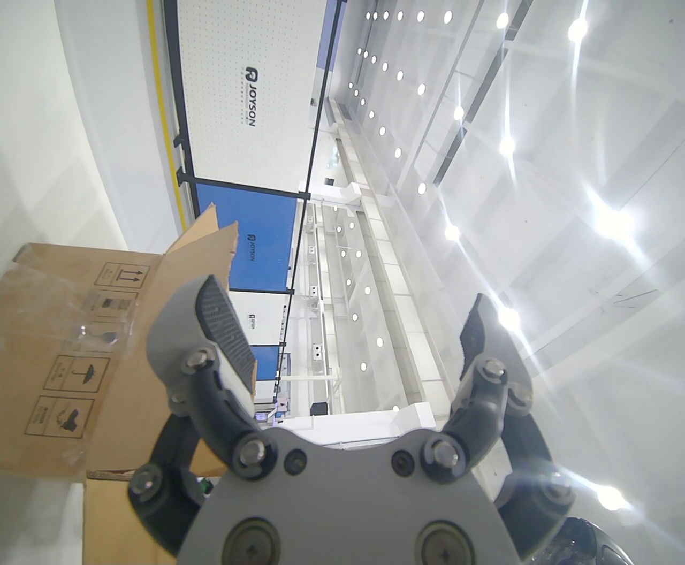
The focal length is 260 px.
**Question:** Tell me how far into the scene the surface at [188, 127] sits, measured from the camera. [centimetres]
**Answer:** 195.6 centimetres

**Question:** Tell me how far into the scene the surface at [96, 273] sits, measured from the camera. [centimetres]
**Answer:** 26.8 centimetres

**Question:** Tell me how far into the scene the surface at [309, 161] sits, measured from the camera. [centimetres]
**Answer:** 229.3 centimetres

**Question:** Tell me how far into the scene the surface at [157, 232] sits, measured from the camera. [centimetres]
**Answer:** 193.2 centimetres

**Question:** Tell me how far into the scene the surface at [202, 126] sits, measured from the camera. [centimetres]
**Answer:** 196.8 centimetres

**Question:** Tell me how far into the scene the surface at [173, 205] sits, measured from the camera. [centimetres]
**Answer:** 215.8 centimetres

